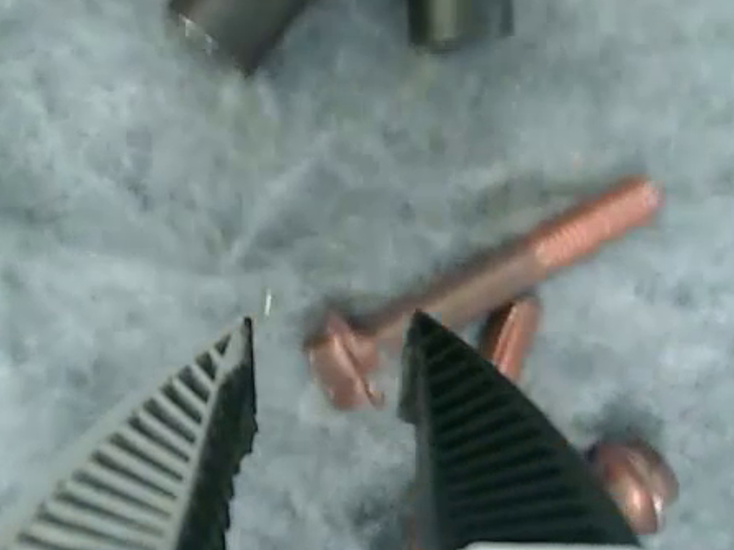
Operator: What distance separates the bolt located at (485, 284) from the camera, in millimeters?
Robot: 140
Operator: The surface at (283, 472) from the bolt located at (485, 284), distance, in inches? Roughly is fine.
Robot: 2
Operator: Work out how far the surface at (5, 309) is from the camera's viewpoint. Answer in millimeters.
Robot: 131
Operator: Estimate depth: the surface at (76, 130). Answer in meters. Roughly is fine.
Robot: 0.12
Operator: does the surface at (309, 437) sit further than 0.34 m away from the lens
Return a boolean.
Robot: False
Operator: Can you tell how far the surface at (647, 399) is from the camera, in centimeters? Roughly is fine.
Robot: 16
